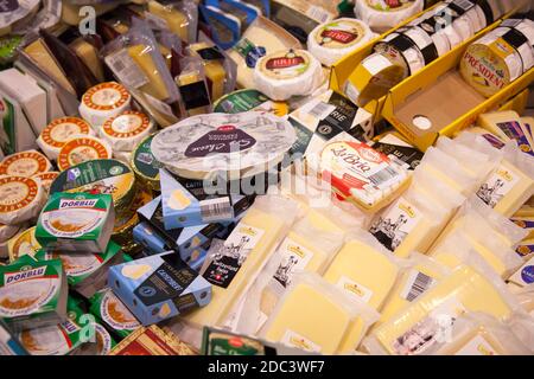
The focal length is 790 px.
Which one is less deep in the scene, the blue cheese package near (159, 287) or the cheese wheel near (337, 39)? The blue cheese package
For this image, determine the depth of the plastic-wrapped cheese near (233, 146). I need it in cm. ~101.4 cm
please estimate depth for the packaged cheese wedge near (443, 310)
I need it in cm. ~91.1 cm
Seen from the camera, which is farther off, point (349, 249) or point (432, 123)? Point (432, 123)
